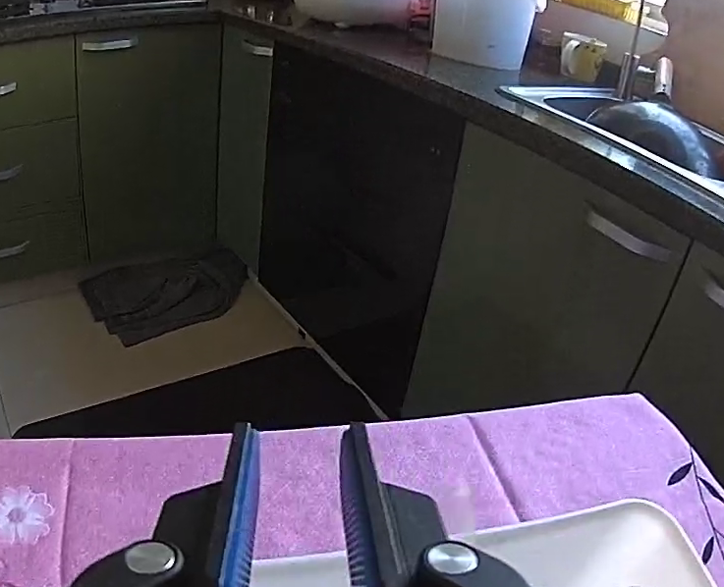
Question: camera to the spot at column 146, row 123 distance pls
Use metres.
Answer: 1.49 meters

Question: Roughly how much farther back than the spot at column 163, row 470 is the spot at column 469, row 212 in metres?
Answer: 0.61 meters

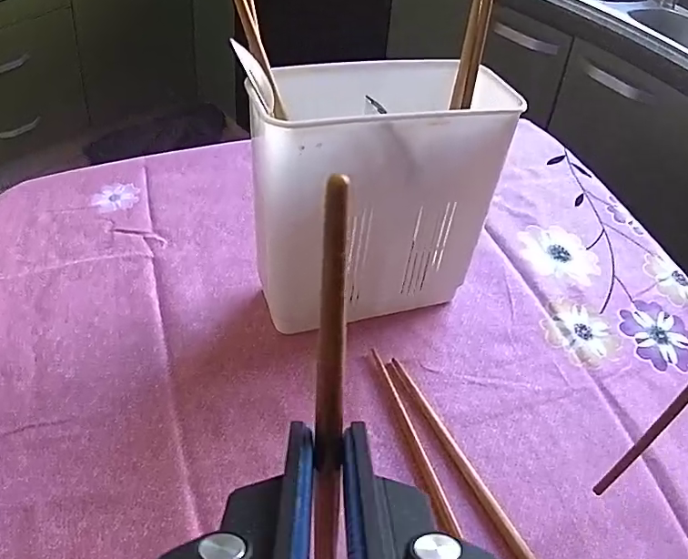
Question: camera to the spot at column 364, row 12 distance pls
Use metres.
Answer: 1.10 meters

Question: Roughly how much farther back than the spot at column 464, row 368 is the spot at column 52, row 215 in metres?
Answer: 0.07 meters

